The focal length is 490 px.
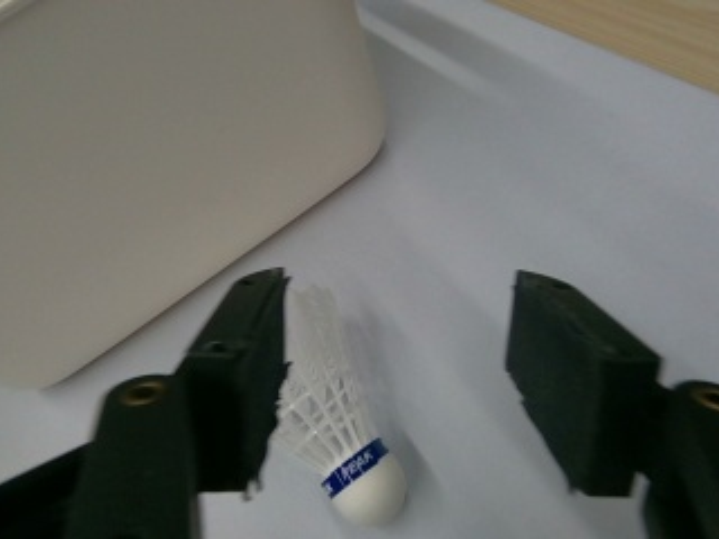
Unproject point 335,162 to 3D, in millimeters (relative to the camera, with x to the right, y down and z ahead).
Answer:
(-12, -52, 237)

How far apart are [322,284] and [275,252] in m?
0.04

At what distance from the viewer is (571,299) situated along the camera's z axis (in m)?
0.09

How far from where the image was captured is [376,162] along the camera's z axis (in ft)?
0.86

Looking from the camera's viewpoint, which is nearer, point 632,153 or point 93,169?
point 93,169

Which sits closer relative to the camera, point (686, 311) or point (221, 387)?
point (221, 387)

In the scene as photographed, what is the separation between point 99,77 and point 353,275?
12.8 cm

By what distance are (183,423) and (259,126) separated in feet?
0.53

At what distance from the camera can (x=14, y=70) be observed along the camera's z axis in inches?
5.56

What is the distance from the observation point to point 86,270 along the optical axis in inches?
7.81

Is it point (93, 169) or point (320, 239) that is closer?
point (93, 169)

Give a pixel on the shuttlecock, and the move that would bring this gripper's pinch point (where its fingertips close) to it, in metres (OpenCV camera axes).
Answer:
(340, 432), offset (-0.014, 0.052, 0.067)

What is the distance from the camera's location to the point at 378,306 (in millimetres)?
217

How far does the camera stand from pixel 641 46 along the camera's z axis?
0.26 m

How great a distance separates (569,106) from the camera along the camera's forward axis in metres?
0.24

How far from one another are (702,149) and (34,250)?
274 millimetres

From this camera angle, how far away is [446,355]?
19.6cm

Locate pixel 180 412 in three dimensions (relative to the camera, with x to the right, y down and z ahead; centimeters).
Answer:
(-2.3, 1.9, 6.3)
